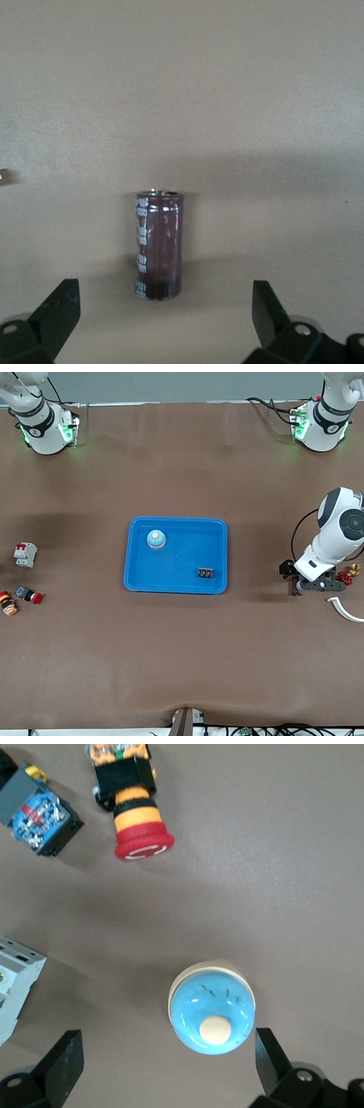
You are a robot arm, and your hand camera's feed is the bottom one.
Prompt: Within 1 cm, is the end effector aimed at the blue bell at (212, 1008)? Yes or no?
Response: no

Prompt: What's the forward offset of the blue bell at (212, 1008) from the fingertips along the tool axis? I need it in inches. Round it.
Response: 1 in

